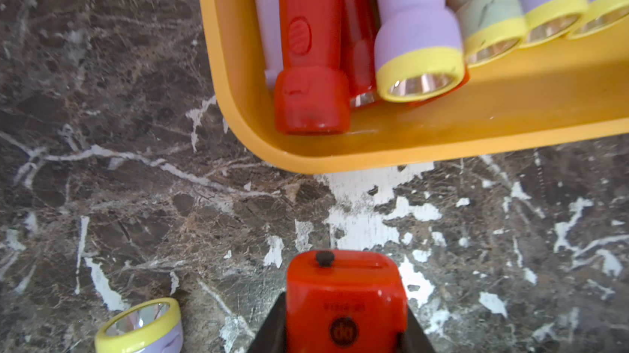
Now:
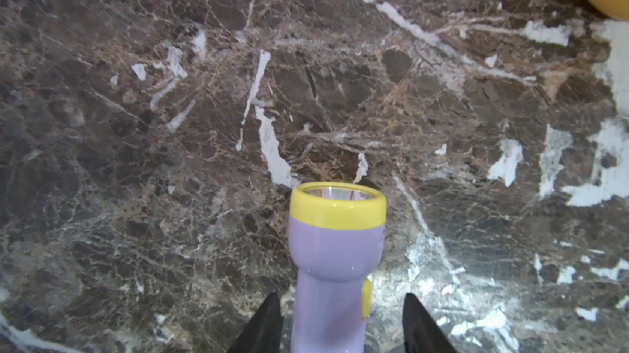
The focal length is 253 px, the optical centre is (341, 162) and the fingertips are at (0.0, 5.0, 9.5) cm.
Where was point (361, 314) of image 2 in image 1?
out of view
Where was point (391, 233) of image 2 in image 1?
[206, 323]
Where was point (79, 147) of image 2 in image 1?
out of view
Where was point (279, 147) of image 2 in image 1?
[109, 283]
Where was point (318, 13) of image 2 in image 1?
[119, 181]
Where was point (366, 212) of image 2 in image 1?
[149, 333]
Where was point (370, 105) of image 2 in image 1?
[171, 236]
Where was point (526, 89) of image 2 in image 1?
[275, 200]
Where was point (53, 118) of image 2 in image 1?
out of view
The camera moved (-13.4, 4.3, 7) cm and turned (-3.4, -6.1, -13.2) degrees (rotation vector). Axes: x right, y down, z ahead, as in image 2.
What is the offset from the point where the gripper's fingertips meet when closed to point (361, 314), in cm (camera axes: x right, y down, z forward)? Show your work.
Match in image 1: out of view, so can't triangulate
Estimated depth ≈ 11.0 cm
Right of the camera ≈ 0.9 cm
Down from the camera ≈ 6.2 cm
From the fingertips = (right, down, depth) − fingertips = (0.9, 6.2, 11.0) − (0.0, 5.0, 9.5) = (0.9, 1.2, 1.5) cm
Would closing now pinch that exact spot? maybe
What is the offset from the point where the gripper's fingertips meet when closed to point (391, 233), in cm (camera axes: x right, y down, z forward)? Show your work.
Match in image 1: (206, 323)
Lens distortion: small
Without the rotation = (206, 323) rotated by (3.4, 6.1, 13.2) degrees = (214, 266)
Shift in x = 214 − 391 = -177 px
Pixels from centre = 214 − 341 = -127 px
Depth = (focal length × move right − pixels from centre × move ahead) / shift = (253 × (-13.4) − (-127) × 7) / (-177) = (-3390.2 − (-889)) / (-177) = -2501.2 / (-177) = 14.1 cm
Right of the camera ≈ 2.8 cm
Down from the camera ≈ 3.7 cm
From the fingertips = (right, down, depth) − fingertips = (2.8, 3.7, 14.1) − (0.0, 5.0, 9.5) = (2.8, -1.3, 4.6) cm
Would closing now pinch that exact spot? no
